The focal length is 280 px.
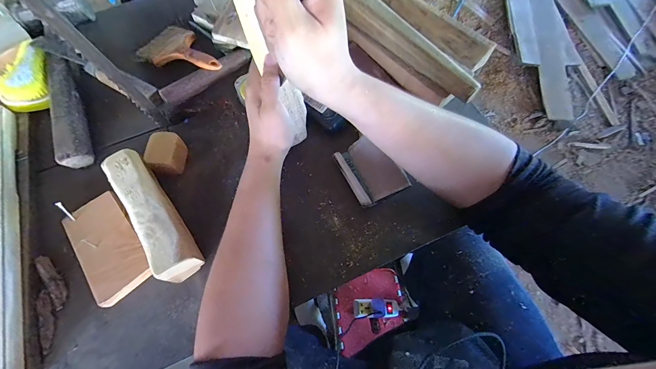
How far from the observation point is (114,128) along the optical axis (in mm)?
439

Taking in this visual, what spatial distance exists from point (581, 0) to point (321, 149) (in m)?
2.010

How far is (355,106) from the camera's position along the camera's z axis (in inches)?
10.06

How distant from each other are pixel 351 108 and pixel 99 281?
35.1 cm

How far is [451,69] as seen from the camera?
373mm

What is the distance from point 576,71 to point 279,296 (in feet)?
5.925

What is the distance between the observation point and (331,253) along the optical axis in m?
0.354

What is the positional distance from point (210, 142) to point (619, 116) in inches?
68.97

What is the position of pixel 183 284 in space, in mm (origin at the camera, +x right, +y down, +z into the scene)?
(-177, 122, 342)

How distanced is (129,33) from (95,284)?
18.54 inches

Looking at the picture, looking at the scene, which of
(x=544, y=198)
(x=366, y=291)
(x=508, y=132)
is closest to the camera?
(x=544, y=198)

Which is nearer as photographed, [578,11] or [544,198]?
[544,198]

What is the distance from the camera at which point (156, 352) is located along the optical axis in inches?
12.46

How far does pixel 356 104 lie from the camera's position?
25.3cm

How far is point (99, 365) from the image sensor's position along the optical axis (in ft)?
1.035

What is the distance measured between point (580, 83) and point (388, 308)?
146.8cm

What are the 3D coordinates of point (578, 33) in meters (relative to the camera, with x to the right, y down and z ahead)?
(1.325, -0.800, 1.485)

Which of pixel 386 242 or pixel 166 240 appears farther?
pixel 386 242

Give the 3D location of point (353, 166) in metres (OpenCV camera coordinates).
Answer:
(0.036, -0.025, 0.398)

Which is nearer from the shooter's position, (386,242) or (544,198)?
(544,198)

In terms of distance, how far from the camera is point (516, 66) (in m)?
1.410

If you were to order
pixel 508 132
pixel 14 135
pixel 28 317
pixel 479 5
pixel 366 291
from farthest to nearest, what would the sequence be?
1. pixel 479 5
2. pixel 508 132
3. pixel 366 291
4. pixel 14 135
5. pixel 28 317

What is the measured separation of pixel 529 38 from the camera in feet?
4.882
